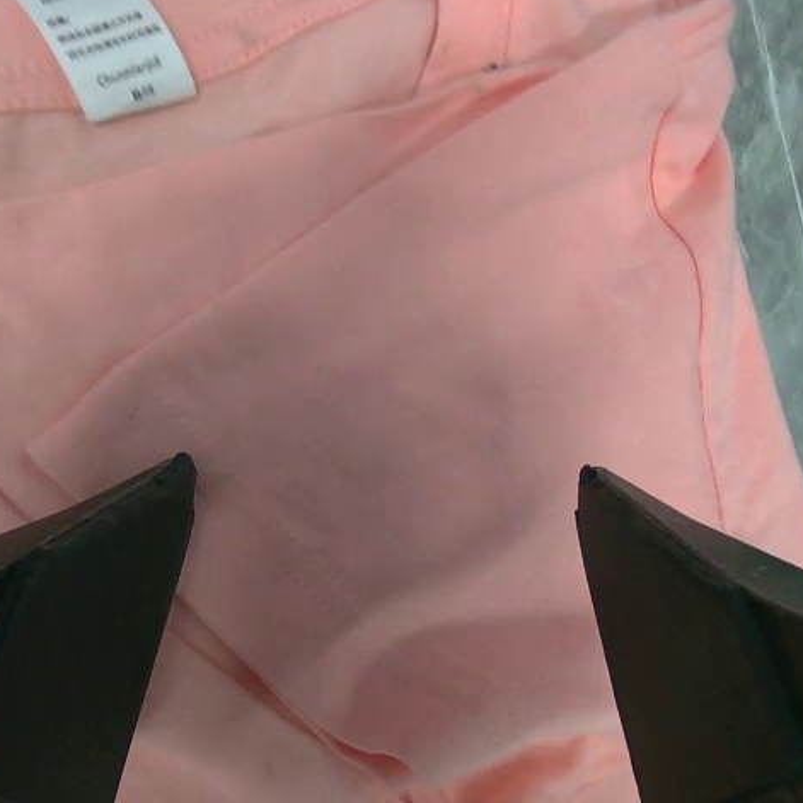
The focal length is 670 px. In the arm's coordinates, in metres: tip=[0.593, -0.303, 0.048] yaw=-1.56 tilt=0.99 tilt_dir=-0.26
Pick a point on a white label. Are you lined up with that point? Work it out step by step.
White label: at (115, 48)
Where the gripper would land, going straight down: (358, 472)
Error right in the image ≈ -0.060 m
Error up in the image ≈ 0.097 m
Image right, in the arm's axes = (cos(yaw), sin(yaw)) = (cos(-1.56), sin(-1.56)) = (0.011, -1.000)
Image up, in the arm's axes = (-sin(yaw), cos(yaw)) = (1.000, 0.011)
Move = error right × image right + error up × image up = -0.060 × (0.011, -1.000) + 0.097 × (1.000, 0.011) = (0.096, 0.061) m
Goal = tip + move = (0.593, -0.303) + (0.096, 0.061) = (0.689, -0.242) m
Distance to move = √(0.096² + 0.061²) = 0.114 m
Lined up (within 0.02 m)? 0.114 ≥ 0.02, so no
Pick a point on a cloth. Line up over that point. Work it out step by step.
Cloth: at (415, 275)
Where the gripper would land, going straight down: (358, 472)
Error right in the image ≈ 0.013 m
Error up in the image ≈ 0.051 m
Image right, in the arm's axes = (cos(yaw), sin(yaw)) = (cos(-1.56), sin(-1.56)) = (0.011, -1.000)
Image up, in the arm's axes = (-sin(yaw), cos(yaw)) = (1.000, 0.011)
Move = error right × image right + error up × image up = 0.013 × (0.011, -1.000) + 0.051 × (1.000, 0.011) = (0.051, -0.012) m
Goal = tip + move = (0.593, -0.303) + (0.051, -0.012) = (0.644, -0.315) m
Distance to move = √(0.051² + (-0.012)²) = 0.052 m
Lined up already (within 0.02 m)? 0.052 ≥ 0.02, so no
